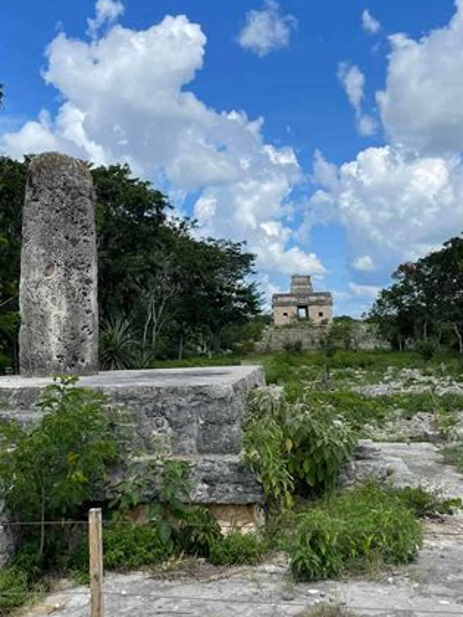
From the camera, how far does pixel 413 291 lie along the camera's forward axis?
3883 cm

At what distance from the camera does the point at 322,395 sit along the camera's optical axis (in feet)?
24.9

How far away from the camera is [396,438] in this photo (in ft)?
37.9

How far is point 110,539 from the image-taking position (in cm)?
463

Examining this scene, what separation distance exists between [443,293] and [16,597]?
3631cm

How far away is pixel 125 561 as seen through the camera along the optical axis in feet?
14.8

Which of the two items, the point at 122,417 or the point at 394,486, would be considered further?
the point at 394,486

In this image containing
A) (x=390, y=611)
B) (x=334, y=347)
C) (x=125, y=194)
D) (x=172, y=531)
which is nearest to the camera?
(x=390, y=611)

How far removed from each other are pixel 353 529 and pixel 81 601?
1900 mm

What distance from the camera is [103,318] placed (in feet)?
89.1

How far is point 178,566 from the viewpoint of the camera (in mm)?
4564

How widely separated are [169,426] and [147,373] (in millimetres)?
2181

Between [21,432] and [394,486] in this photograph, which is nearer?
[21,432]

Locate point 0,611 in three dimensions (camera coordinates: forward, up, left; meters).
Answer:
(3.88, -1.76, 1.34)

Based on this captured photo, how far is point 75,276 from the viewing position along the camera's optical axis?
6.67 m

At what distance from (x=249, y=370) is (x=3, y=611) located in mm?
4012

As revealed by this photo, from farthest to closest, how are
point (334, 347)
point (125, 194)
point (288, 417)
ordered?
point (334, 347), point (125, 194), point (288, 417)

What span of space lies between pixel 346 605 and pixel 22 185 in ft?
50.8

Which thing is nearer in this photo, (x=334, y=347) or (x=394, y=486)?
(x=394, y=486)

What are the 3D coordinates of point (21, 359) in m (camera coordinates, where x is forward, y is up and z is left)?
(6.69, -0.52, 2.16)

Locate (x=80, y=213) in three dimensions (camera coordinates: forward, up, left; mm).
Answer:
(6748, 989, 1580)

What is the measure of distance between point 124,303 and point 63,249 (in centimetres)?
2228

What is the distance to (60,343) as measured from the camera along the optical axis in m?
6.62
